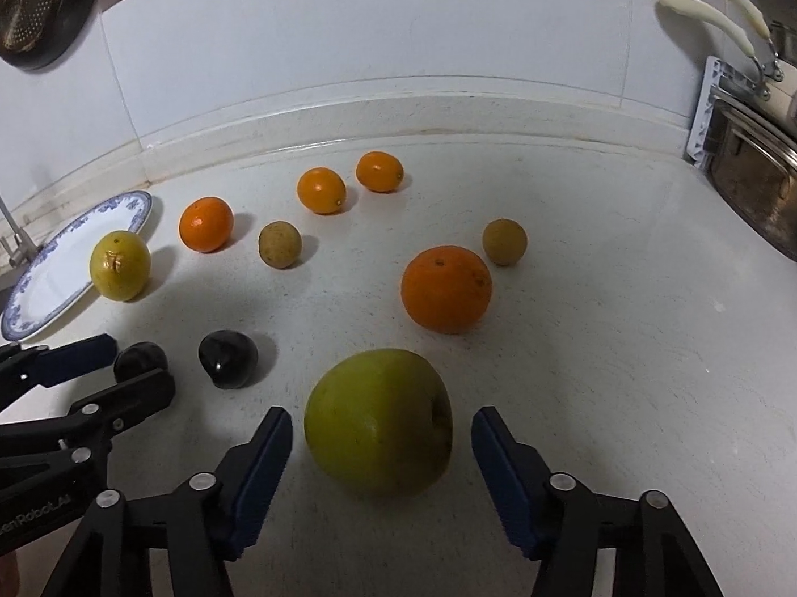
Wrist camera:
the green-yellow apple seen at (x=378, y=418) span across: 1.7 inches.
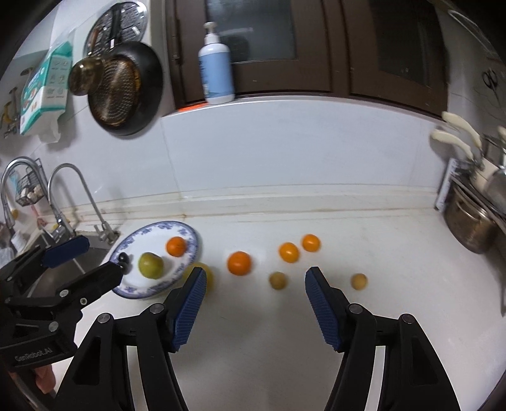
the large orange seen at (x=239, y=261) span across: 1.5 inches.
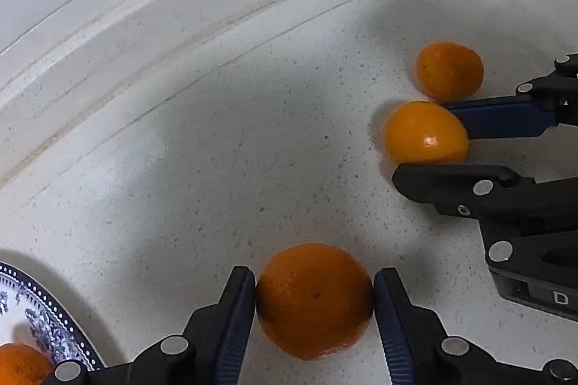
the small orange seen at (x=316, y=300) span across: 1.5 inches.
